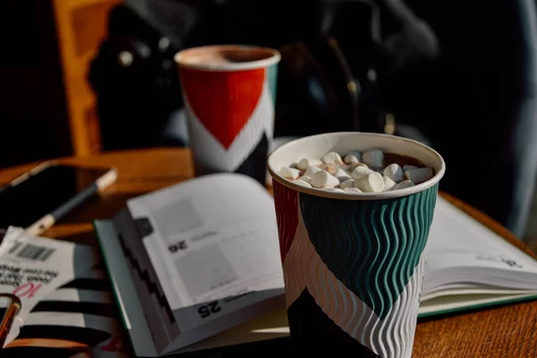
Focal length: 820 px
What distance is the cup rim at (x=363, y=194) from the camera at? Round it. Tell me briefly.

Somewhere near 45cm.

Find the difference in distance from the camera, the coffee cup at (x=230, y=106) versus the book page at (x=210, y=243). Round it. Answer in a sentence.

Depth difference is 9cm.

How far into the scene is the point at (x=181, y=221), counting from the camera? Round it. Tell me briefly.

About 62cm from the camera.

Need depth of the point at (x=38, y=192) from the camera. Round it. Answer in a sentence.

The depth is 70cm.

quick q: the point at (x=13, y=236) under 100cm from the cam? Write 1 for yes and 0 for no.

1

So how far is the book page at (x=210, y=243) from the coffee cup at (x=230, y=106)? Round it. Tell me briefly.

About 14cm apart.

How far apart are the cup rim at (x=363, y=194) and the point at (x=38, y=192) in real space, point to point? Round it. Tell me briefly.

Estimated: 35cm.

